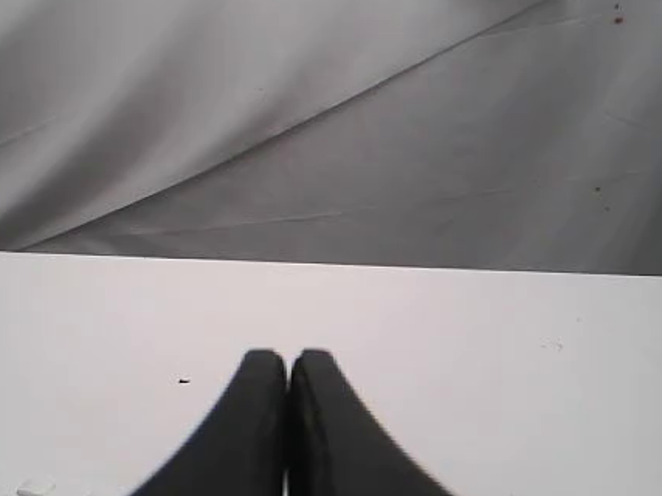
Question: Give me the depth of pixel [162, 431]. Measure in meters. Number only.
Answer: 0.507

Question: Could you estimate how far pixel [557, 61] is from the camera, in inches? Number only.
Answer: 44.7

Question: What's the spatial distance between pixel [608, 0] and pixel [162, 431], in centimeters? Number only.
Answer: 89.7

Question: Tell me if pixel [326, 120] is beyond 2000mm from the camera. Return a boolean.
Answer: false

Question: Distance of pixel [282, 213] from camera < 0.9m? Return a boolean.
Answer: false

